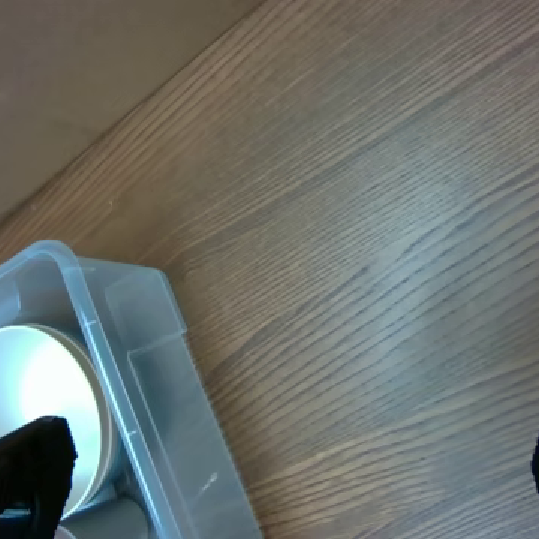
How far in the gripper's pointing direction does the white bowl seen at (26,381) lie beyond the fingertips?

28.6 cm

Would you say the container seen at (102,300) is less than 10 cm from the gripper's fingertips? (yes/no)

no

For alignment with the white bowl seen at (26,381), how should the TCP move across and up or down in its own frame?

25.0 cm left, 20.8 cm down

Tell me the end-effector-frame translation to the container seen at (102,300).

14.6 cm left, 10.1 cm down, 24.5 cm forward

